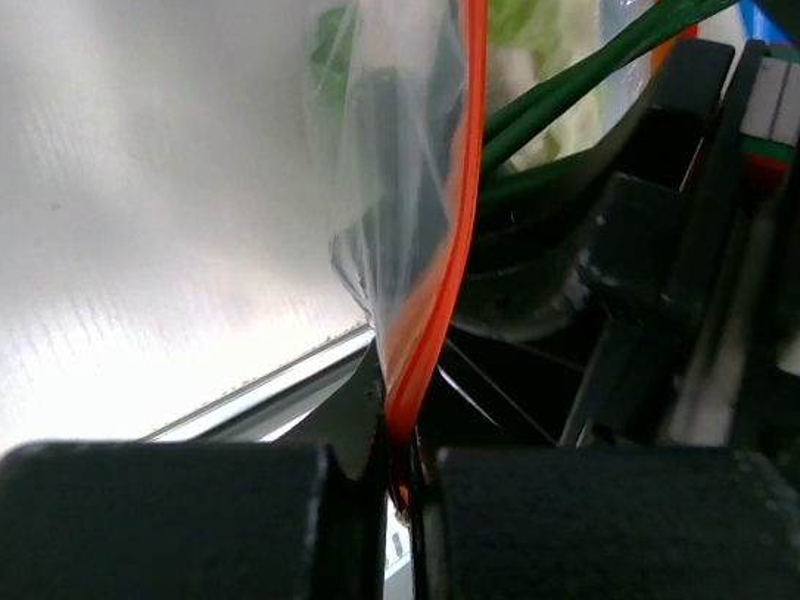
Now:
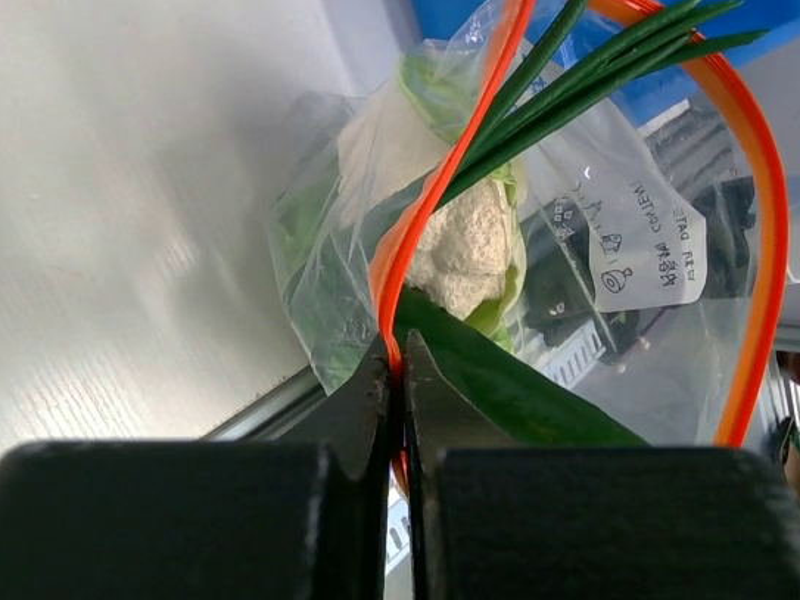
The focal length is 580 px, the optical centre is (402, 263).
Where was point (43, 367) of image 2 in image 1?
[108, 269]
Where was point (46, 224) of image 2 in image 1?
[134, 100]
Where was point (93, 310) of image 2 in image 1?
[172, 211]
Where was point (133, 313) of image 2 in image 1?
[214, 223]
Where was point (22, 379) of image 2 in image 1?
[84, 279]
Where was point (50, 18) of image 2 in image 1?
out of view
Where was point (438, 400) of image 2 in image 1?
on the gripper
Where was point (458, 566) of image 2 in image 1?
on the gripper
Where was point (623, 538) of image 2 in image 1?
on the gripper
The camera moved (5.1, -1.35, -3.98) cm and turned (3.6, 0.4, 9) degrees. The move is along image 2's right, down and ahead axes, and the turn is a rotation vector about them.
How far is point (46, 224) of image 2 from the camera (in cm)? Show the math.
Same point in image 1: (134, 100)
Lens distortion: small
With the camera's turn undone = (134, 100) rotated by (-3.6, -0.4, -9) degrees = (113, 182)
Disparity in x = 113 - 46 = 67 px
Pixels from centre = 113 - 402 = -289 px
Depth = (focal length * move right - pixels from centre * move ahead) / disparity = (580 * 5.1 - (-289) * (-3.98)) / 67 = (2958 - 1150.22) / 67 = 1807.78 / 67 = 27.0 cm
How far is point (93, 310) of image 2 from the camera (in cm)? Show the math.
Same point in image 1: (172, 211)
Lens distortion: small
With the camera's turn undone = (172, 211) rotated by (-3.6, -0.4, -9) degrees = (165, 284)
Disparity in x = 165 - 93 = 72 px
Pixels from centre = 165 - 402 = -237 px
Depth = (focal length * move right - pixels from centre * move ahead) / disparity = (580 * 5.1 - (-237) * (-3.98)) / 72 = (2958 - 943.26) / 72 = 2014.74 / 72 = 28.0 cm
